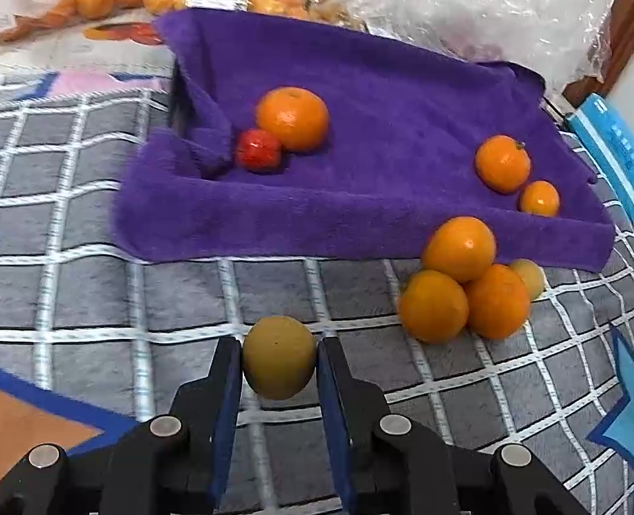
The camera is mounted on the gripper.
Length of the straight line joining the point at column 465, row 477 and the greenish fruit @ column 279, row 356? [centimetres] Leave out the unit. 5.9
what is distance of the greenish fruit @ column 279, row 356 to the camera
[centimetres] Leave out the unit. 10.8
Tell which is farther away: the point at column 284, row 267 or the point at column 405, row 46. point at column 405, row 46
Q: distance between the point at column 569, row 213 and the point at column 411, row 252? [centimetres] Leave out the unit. 18.5
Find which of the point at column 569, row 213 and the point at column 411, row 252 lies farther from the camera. point at column 569, row 213
